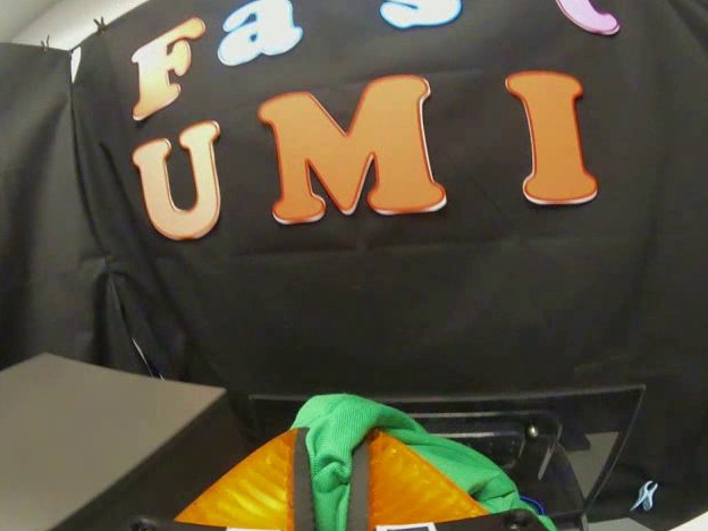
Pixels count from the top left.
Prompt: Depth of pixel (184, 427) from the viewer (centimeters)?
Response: 29.3 centimeters

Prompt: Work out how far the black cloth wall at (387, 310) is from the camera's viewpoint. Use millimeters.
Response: 811 millimeters

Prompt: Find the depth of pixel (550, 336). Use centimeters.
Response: 72.1 centimeters

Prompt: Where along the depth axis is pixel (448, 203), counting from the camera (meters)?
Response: 0.725 meters

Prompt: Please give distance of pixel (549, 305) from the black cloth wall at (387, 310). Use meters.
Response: 0.358 meters

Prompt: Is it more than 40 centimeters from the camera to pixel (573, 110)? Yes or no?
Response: Yes

